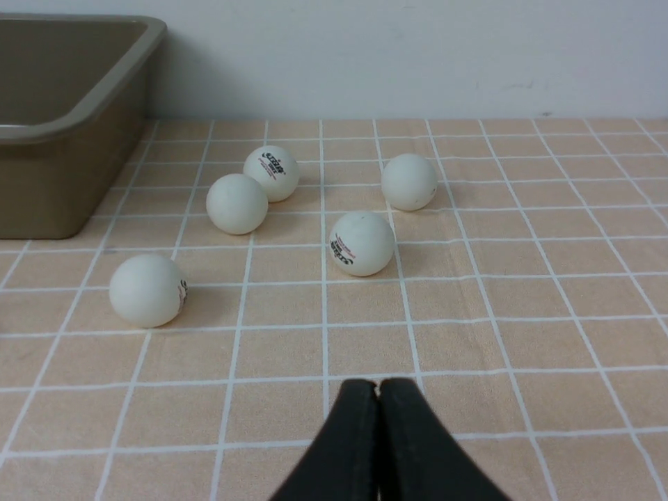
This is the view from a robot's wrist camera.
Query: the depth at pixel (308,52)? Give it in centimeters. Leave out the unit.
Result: 54.7
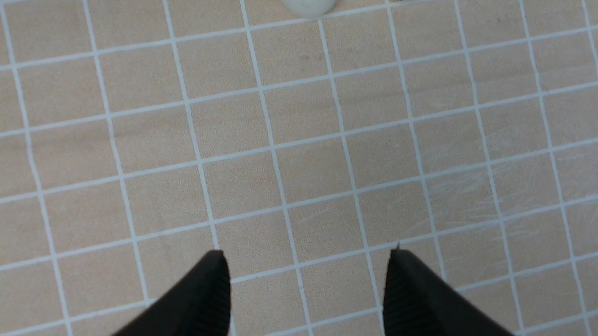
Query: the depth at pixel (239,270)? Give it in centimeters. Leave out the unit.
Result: 29.1
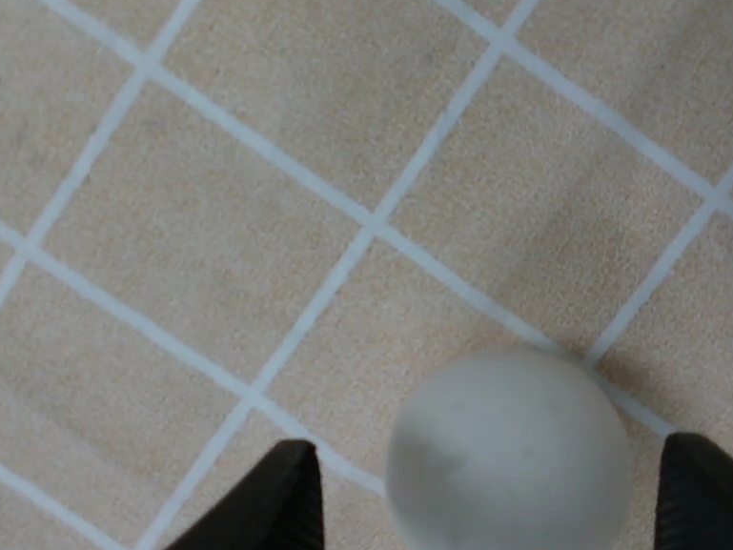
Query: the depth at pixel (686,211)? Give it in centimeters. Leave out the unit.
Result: 15.0
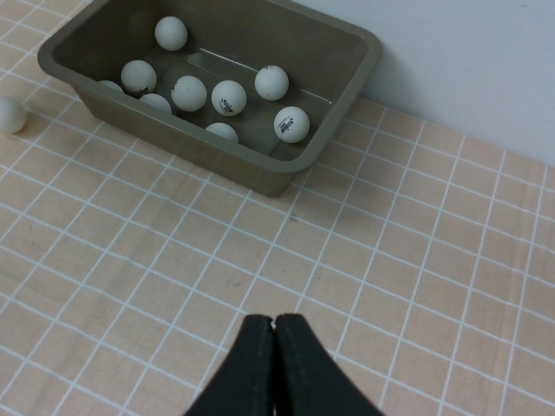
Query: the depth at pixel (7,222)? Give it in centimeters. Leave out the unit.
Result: 51.1
